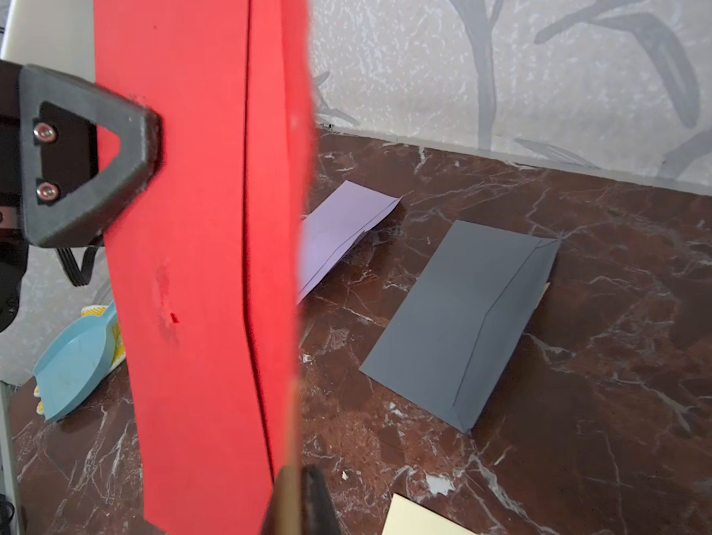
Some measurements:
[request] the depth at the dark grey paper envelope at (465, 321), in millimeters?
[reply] 395
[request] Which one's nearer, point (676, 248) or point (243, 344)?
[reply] point (243, 344)
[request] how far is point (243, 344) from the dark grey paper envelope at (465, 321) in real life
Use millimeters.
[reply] 333
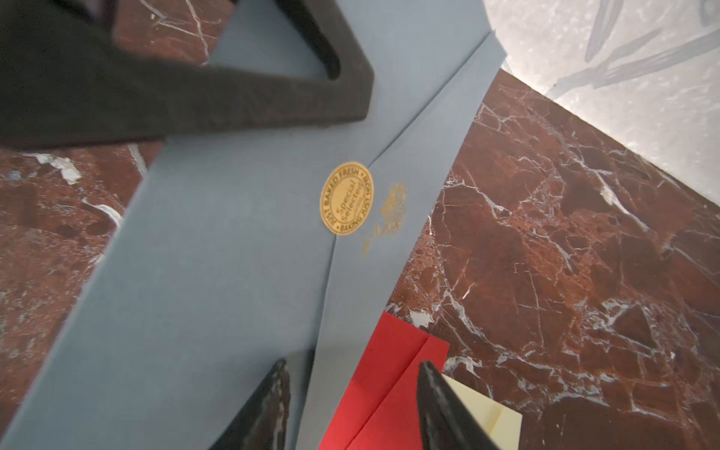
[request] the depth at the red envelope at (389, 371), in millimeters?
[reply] 201
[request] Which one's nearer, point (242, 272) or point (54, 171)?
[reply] point (242, 272)
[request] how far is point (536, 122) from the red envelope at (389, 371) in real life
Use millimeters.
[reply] 357
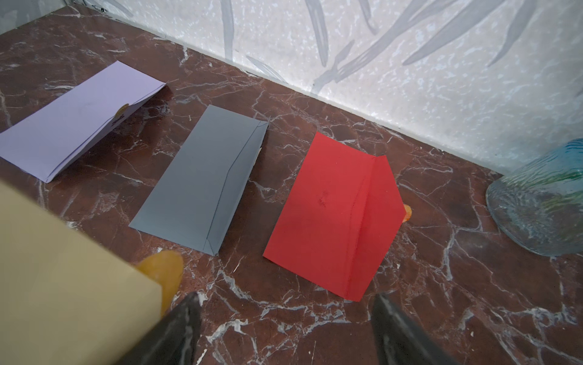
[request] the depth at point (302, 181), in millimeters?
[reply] 312
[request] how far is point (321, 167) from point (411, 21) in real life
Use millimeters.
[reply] 243
